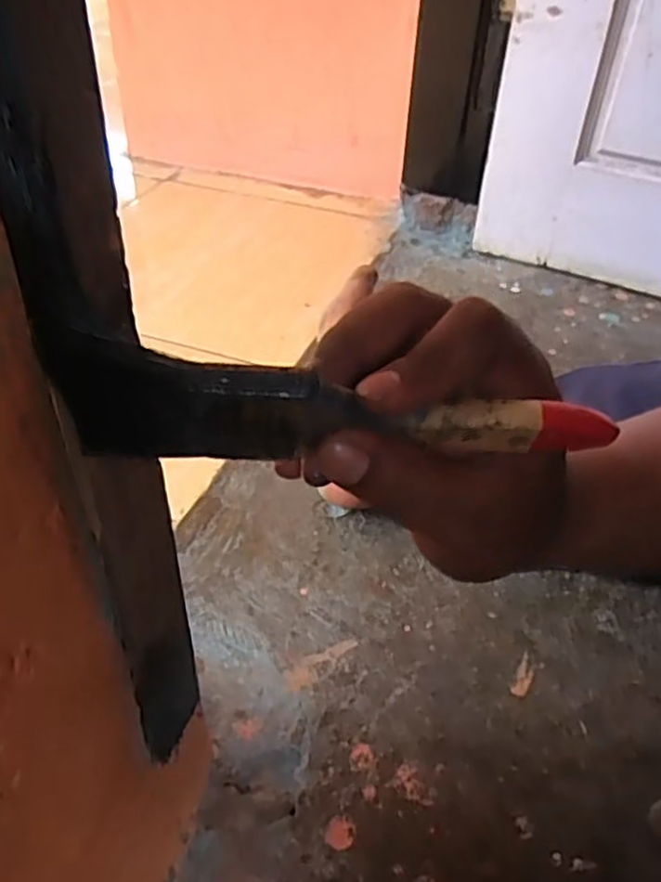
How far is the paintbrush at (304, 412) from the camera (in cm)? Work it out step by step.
Edge pixels: (53, 366), (606, 445)
True span across the line of sight: about 17.1 cm
Span in the image = sqrt((606 - 53)^2 + (445 - 366)^2) = 559 px
Focal length: about 700 px
Distance = focal length * true span / span in the image = 700 * 17.1 / 559 = 21.4 cm
